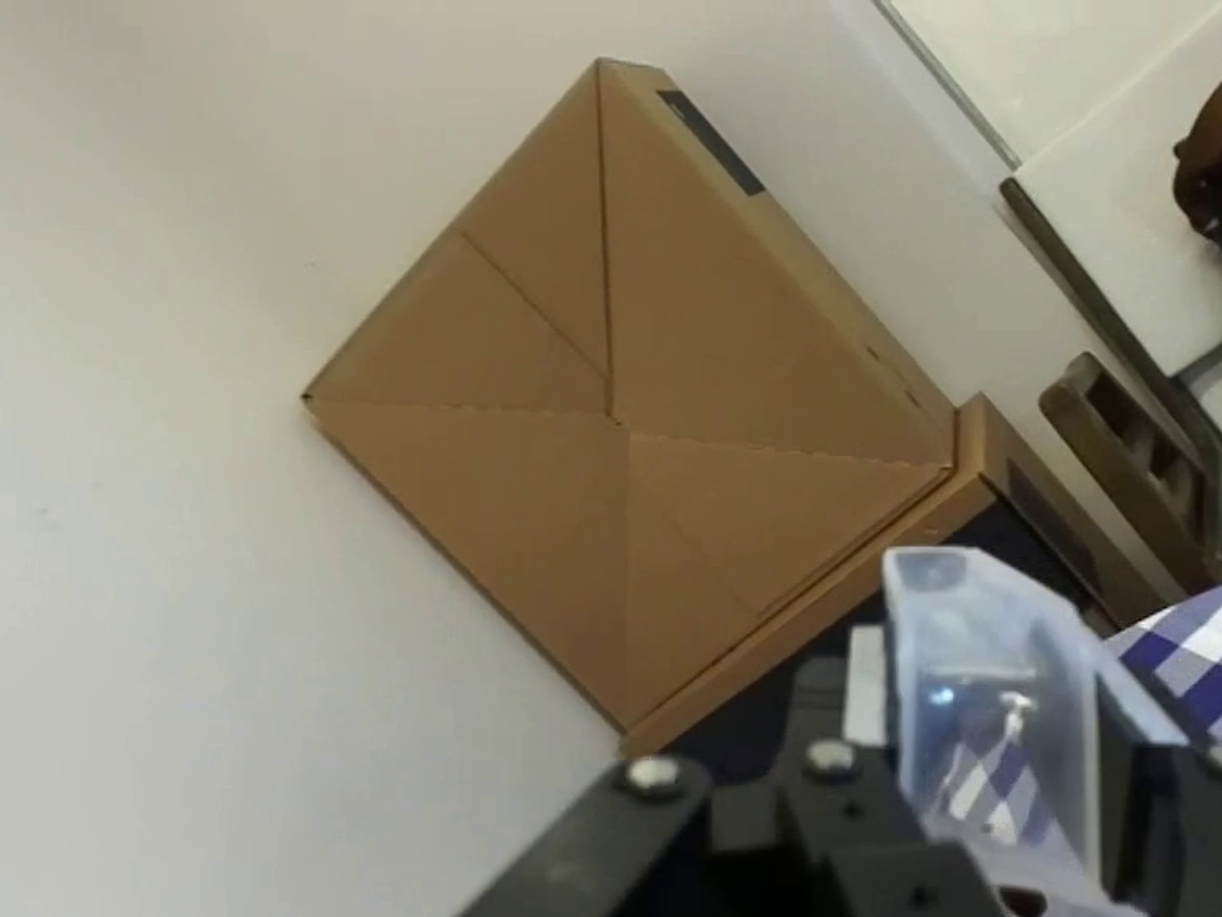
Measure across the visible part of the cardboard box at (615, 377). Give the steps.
Actual size ≈ 54.8 cm
Edges: (459, 216), (813, 581)
Size in the image = √((813 − 459)² + (581 − 216)²) = 508 px
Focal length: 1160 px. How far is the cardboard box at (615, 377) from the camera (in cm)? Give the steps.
Depth = focal length × actual size / size in the image = 1160 × 54.8 / 508 = 125.1 cm
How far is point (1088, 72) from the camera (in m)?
1.482
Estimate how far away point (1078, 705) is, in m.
0.154
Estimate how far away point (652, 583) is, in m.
1.348
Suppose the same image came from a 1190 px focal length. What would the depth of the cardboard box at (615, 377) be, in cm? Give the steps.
Depth = focal length × actual size / size in the image = 1190 × 54.8 / 508 = 128.4 cm
